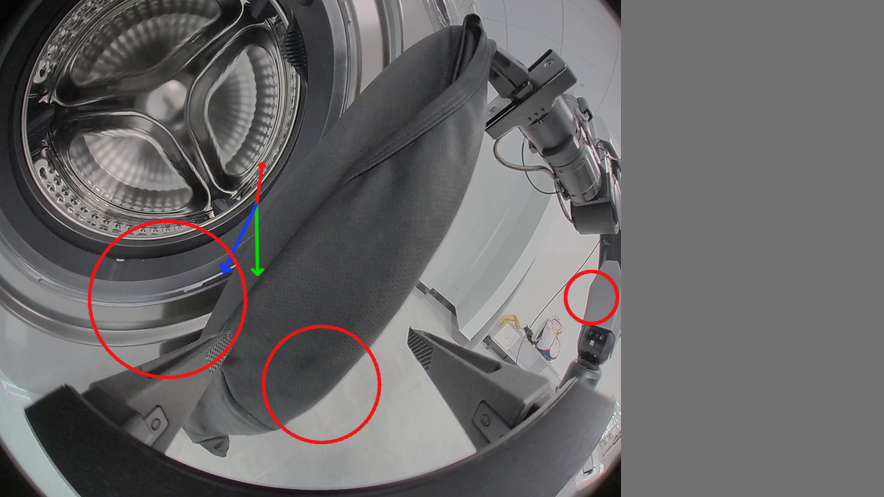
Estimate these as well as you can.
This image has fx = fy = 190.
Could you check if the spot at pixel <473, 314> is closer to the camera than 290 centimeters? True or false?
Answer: true
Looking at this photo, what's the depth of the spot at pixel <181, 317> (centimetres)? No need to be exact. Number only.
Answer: 18
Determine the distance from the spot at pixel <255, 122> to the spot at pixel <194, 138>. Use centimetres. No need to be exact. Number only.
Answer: 15
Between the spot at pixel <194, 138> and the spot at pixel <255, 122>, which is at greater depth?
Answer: spot at pixel <255, 122>
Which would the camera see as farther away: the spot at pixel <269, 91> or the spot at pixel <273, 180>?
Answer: spot at pixel <269, 91>
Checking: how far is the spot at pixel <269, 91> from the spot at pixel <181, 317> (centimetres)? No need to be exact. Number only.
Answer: 46
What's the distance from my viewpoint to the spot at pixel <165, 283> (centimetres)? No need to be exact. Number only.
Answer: 15
